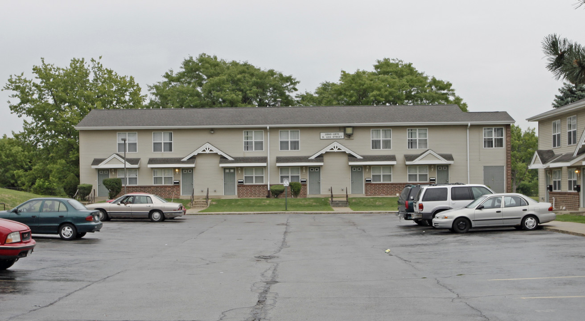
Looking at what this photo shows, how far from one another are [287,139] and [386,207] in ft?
34.0

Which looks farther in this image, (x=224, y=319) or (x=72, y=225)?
(x=72, y=225)

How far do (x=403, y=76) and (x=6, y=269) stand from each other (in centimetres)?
5908

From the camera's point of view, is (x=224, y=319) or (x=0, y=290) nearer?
(x=224, y=319)

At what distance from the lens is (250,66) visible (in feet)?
222

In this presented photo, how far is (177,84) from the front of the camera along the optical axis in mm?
70688

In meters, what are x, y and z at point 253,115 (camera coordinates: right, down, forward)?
(-3.29, -3.77, 43.72)

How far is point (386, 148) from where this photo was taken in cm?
4191

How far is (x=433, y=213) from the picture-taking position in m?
21.4

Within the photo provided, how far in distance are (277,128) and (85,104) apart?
21.1 metres

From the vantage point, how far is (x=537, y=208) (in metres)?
19.4

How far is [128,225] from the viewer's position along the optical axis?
80.6ft

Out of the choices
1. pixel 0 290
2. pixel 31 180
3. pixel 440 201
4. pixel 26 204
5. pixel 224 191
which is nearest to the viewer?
pixel 0 290

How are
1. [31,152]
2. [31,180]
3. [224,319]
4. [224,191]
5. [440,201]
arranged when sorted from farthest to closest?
[31,180], [31,152], [224,191], [440,201], [224,319]

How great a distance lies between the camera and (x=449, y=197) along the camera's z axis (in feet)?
70.5

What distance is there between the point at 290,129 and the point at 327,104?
2213 centimetres

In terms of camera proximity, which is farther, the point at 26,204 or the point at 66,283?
the point at 26,204

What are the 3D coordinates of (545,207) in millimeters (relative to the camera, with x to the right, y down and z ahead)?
(9375, 1743, 19438)

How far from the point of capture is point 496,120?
134ft

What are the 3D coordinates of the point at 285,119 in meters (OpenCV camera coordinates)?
(-0.60, -3.35, 42.62)

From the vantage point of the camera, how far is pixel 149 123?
138 ft

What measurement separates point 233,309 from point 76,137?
4765 centimetres

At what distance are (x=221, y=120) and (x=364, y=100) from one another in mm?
23322
